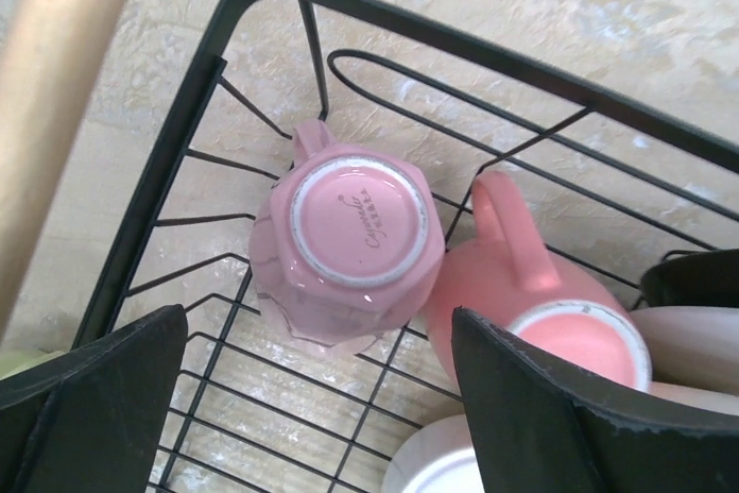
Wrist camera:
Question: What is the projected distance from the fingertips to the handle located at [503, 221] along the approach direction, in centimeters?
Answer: 5.5 centimeters

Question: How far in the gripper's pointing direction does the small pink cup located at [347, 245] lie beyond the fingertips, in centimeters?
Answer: 2.3 centimeters

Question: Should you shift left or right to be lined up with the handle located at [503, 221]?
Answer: right

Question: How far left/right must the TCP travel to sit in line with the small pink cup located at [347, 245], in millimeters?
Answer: 10 millimeters to the right

